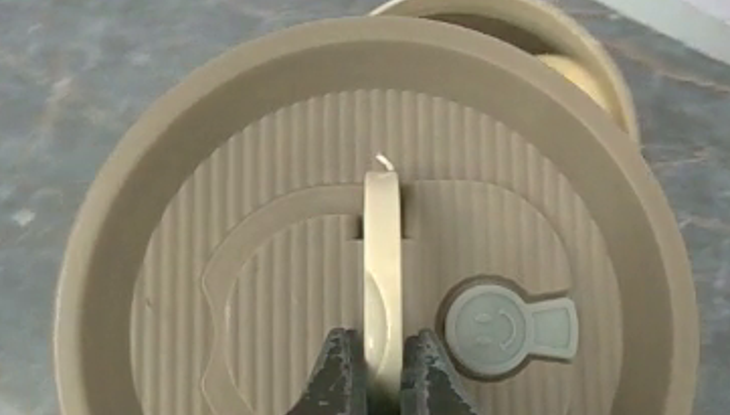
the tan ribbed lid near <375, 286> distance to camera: 129 mm
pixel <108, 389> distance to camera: 154 mm
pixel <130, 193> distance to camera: 157 mm
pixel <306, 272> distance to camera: 157 mm
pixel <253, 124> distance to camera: 165 mm
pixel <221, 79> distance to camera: 159 mm
